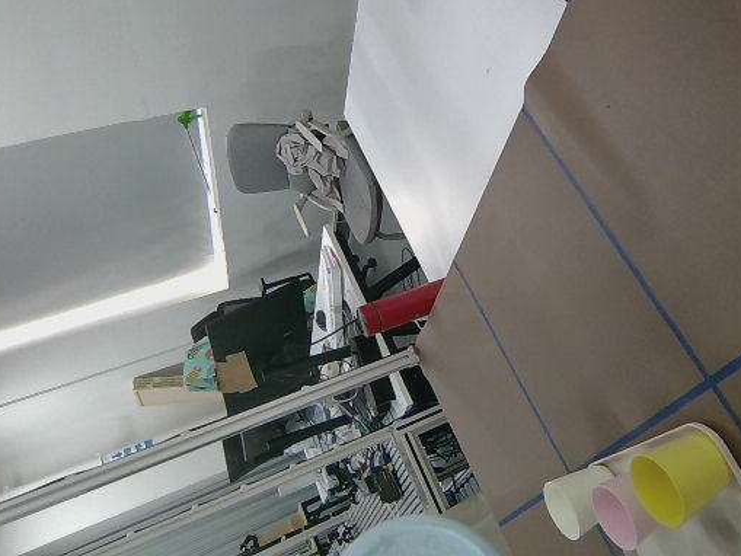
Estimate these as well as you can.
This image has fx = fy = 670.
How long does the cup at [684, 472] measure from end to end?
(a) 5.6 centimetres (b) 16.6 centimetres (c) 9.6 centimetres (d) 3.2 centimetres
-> (c)
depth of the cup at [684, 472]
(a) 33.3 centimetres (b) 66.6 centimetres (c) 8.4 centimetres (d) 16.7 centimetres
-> (b)
